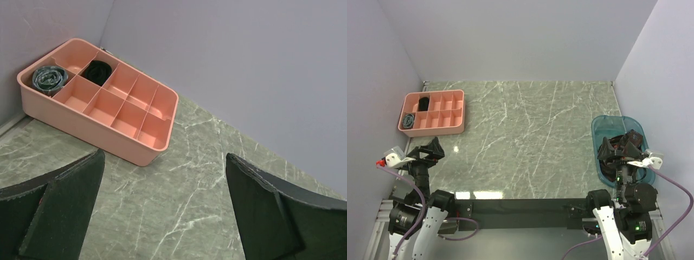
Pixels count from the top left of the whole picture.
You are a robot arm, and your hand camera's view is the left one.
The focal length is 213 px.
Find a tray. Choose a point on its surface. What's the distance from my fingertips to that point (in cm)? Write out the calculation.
Where the fingertips would meet: at (164, 156), depth ≈ 14.9 cm
Tray: at (109, 143), depth ≈ 43.9 cm
Forward = object depth − fingertip depth = 43.9 − 14.9 = 29.0 cm
Right of the fingertips ≈ -12.7 cm
Down from the fingertips ≈ 0.8 cm
Total distance = √(forward² + right² + down²) = √(29.0² + (-12.7)² + 0.8²) = 31.7 cm
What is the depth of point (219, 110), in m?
0.786
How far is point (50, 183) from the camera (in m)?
0.088
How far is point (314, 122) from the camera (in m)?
0.736
